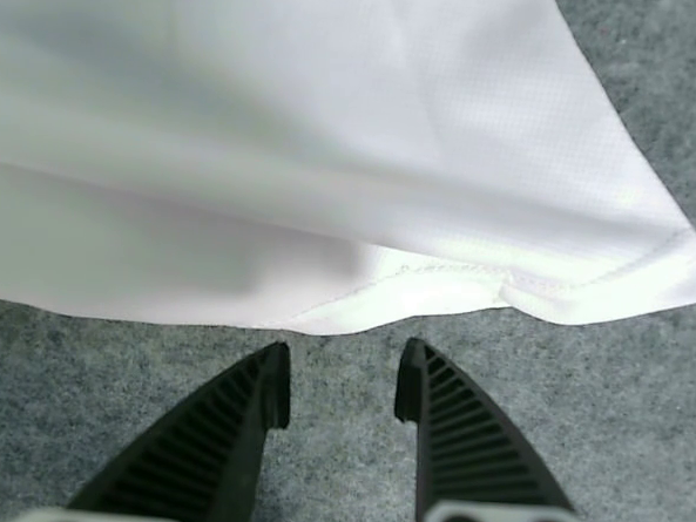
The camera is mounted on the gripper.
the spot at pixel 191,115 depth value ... 16cm
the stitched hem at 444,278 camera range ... 17cm
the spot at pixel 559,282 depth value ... 16cm
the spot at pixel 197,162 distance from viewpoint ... 16cm
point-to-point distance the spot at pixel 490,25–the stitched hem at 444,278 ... 8cm
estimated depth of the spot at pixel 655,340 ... 17cm
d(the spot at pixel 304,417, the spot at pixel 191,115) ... 10cm
